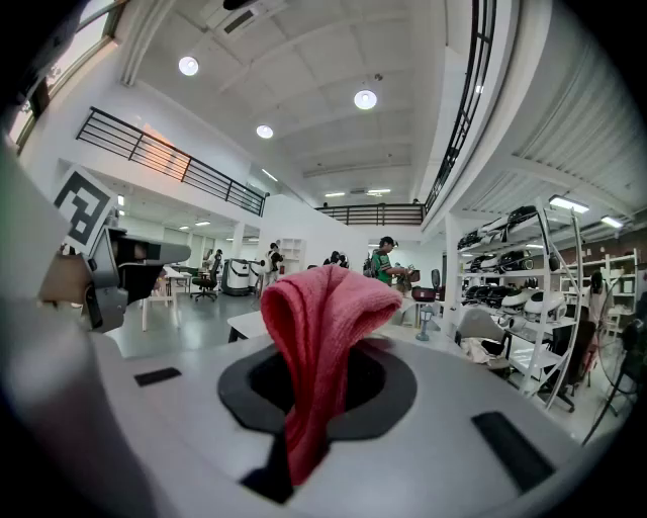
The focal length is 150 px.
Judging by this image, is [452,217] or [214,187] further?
[214,187]

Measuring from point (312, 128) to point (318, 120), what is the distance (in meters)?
0.389

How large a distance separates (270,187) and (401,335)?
6706 mm

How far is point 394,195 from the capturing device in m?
6.452

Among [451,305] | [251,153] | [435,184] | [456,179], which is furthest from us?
[251,153]

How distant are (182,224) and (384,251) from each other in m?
6.706

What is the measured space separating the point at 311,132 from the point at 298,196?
2.908 m

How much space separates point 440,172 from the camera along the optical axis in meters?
2.996

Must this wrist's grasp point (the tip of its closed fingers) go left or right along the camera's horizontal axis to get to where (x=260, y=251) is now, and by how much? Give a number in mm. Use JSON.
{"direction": "left", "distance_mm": 2125}

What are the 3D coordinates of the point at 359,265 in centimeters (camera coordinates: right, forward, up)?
(98.0, 403.8, -33.0)

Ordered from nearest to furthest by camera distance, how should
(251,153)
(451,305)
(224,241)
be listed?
(451,305)
(251,153)
(224,241)

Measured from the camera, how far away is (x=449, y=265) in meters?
2.397

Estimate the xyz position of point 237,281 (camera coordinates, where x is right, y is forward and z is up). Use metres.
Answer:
(-2.382, 3.857, -0.788)

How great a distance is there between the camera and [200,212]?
380.8 cm

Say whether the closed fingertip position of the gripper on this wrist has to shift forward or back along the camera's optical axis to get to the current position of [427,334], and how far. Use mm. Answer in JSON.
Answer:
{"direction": "forward", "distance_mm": 576}

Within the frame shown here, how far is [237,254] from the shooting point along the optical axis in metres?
4.549

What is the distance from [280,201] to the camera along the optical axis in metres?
4.873

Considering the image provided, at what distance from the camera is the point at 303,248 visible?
446.9 cm

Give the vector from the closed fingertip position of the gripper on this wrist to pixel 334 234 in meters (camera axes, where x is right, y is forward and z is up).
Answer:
(0.316, 4.145, 0.593)

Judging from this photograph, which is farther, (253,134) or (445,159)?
(253,134)

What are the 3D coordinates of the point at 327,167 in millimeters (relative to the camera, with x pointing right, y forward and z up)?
(170, 6096, 3726)

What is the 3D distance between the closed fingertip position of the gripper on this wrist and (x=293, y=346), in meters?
0.034

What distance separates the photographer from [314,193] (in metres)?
7.593

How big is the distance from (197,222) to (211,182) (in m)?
1.847

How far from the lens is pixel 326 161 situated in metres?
5.763

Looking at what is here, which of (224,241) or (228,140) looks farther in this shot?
(224,241)

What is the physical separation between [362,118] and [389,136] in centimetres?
113.4
